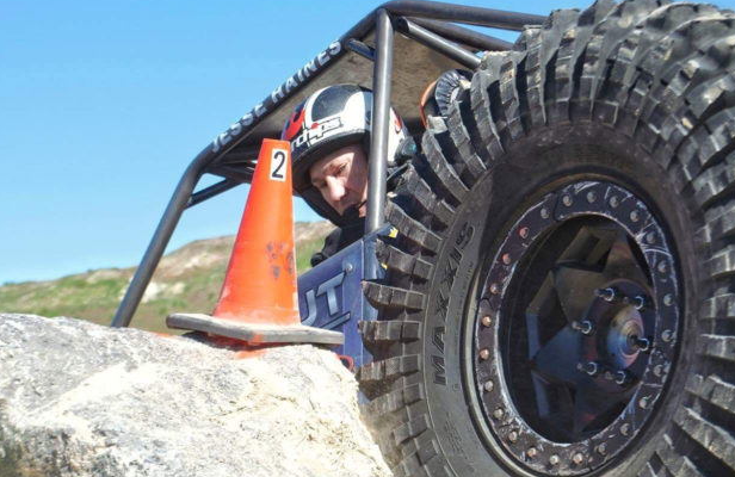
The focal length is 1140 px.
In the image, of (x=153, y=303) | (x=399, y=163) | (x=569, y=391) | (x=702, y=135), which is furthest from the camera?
(x=153, y=303)

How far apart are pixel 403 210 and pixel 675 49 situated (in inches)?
42.2

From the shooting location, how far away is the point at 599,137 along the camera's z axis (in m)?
3.01

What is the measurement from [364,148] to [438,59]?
545mm

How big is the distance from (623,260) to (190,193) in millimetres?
3342

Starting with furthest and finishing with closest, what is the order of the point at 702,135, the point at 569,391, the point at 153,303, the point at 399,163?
the point at 153,303 → the point at 399,163 → the point at 569,391 → the point at 702,135

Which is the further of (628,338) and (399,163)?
(399,163)

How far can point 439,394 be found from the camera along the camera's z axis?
3385 millimetres

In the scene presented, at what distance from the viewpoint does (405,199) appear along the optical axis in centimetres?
364

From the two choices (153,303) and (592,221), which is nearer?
(592,221)

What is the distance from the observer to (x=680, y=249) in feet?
8.98

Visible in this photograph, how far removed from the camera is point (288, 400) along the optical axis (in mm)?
3124

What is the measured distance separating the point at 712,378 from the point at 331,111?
3.04 m

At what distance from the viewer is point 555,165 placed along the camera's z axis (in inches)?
126

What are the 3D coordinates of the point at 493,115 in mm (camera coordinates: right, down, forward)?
(373, -366, 3395)

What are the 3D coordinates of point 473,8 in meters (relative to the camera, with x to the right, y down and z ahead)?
(0.43, -0.93, 4.63)

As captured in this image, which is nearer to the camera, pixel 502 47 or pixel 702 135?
pixel 702 135

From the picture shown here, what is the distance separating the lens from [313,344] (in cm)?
373

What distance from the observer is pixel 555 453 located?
3.00 metres

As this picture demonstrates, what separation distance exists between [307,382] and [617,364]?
0.87 m

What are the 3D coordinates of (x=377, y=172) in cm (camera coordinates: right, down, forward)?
(4, -26, 448)

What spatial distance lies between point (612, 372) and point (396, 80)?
2.77m

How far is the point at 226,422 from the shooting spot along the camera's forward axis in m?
2.92
